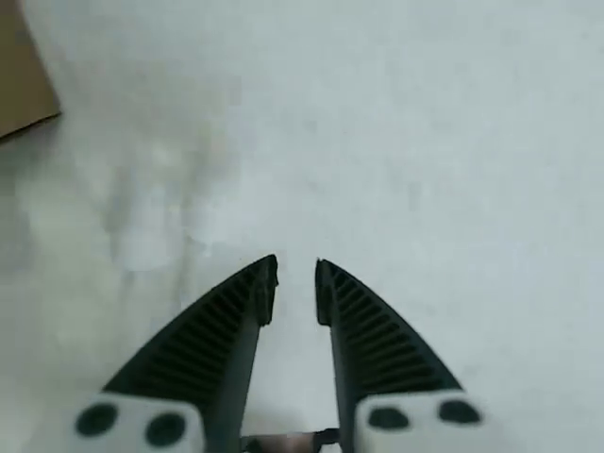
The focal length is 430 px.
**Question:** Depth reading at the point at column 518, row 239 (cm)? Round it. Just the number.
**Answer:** 19

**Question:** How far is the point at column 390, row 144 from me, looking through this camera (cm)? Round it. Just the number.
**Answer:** 17

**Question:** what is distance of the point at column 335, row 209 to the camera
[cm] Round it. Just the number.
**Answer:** 19

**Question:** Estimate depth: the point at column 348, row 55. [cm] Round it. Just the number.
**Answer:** 16

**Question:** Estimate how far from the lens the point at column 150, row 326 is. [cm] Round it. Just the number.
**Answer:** 22

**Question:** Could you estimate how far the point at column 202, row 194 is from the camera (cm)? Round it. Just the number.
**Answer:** 19

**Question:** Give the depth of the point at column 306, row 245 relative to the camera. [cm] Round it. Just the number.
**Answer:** 20

